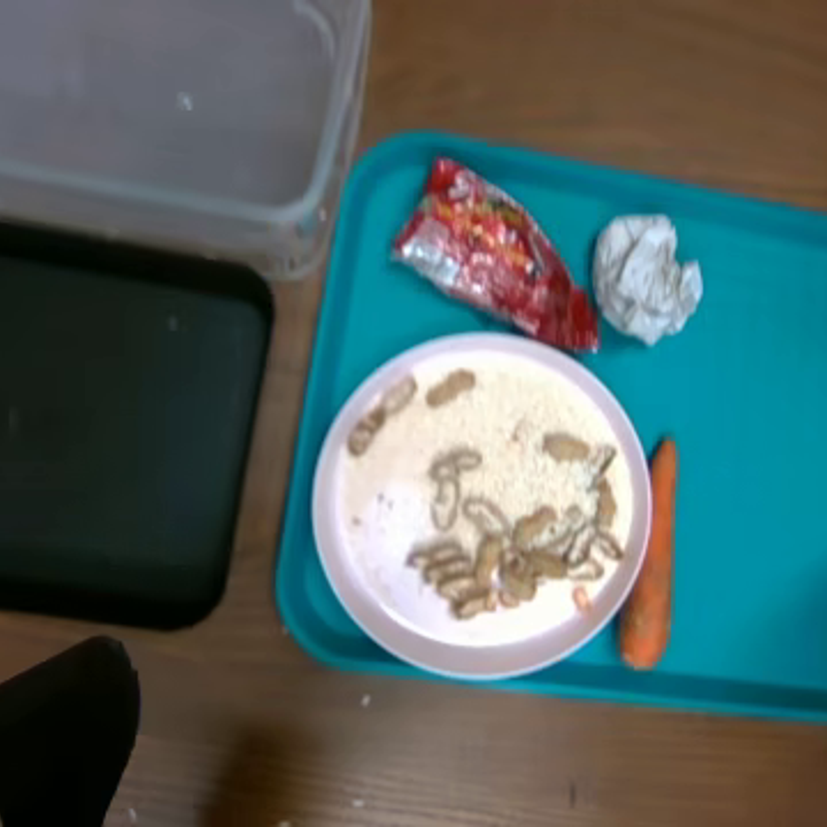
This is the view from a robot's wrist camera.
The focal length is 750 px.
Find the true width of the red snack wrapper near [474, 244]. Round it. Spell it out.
Six centimetres.
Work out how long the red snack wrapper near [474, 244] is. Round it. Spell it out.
Twelve centimetres.
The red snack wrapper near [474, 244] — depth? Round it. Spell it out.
Forty-two centimetres.
